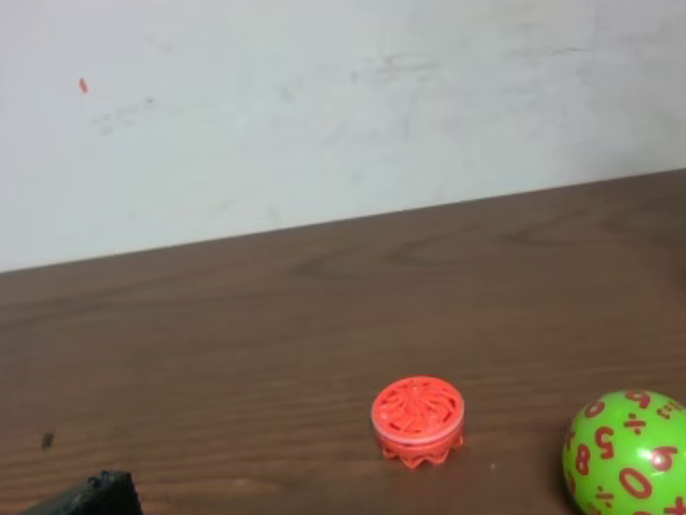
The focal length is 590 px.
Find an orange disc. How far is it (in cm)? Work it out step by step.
Position in the image: (416, 411)
Edges: (372, 421), (463, 421)
Size in pixels = 463 - 372 = 91 px
Physical size ≈ 4.9 cm
Depth = focal length * physical size / size in pixels = 590 * 4.9 / 91 = 31.8 cm
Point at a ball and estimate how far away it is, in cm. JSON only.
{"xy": [641, 458], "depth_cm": 23.4}
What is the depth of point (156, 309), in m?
0.496
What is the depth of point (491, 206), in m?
0.596
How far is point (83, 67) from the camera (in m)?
0.507
